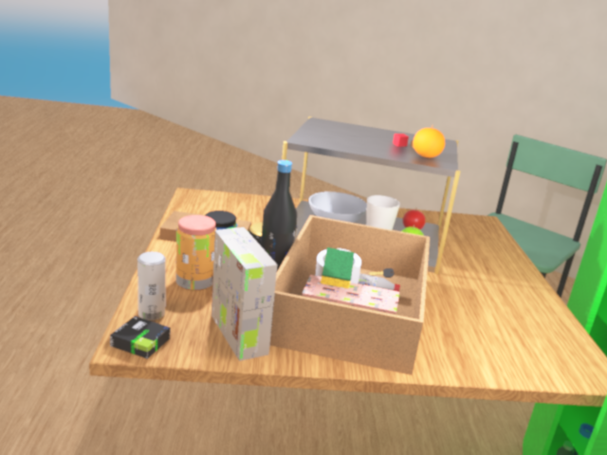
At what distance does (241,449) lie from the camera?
1965 mm

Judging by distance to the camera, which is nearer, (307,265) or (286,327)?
(286,327)

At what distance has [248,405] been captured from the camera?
2.160 meters

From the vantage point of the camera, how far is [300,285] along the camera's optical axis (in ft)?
4.631

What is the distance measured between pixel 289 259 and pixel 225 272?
0.593 ft

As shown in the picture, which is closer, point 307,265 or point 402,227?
point 307,265

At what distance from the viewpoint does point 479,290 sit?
4.866 feet

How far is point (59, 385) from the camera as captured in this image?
216.7 cm

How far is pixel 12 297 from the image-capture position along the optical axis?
8.686ft

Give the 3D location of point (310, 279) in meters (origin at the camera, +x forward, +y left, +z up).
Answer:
(1.291, -0.016, -0.111)

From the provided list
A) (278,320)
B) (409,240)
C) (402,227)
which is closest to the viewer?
(278,320)

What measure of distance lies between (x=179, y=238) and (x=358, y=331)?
44.3 cm

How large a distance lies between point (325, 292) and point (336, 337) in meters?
0.127

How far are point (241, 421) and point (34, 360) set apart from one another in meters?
0.827

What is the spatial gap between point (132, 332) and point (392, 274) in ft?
1.933

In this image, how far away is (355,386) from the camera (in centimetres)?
112.4

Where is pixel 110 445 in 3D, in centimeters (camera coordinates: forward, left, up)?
(193.2, 61.1, -69.4)

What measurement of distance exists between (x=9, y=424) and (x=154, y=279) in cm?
115.9

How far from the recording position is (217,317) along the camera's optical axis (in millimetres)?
1227

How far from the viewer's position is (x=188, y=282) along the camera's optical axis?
4.387 feet

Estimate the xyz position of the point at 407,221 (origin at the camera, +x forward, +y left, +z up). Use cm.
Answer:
(171.0, -29.8, 1.7)

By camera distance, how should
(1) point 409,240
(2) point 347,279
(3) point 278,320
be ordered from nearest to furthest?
(3) point 278,320 → (2) point 347,279 → (1) point 409,240
